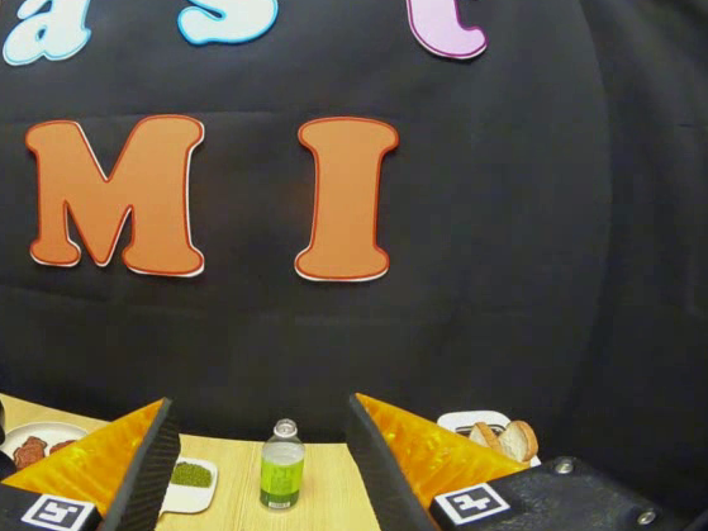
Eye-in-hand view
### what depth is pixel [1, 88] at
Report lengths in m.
0.500

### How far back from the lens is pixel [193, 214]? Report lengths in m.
0.635

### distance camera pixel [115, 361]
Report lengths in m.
0.676

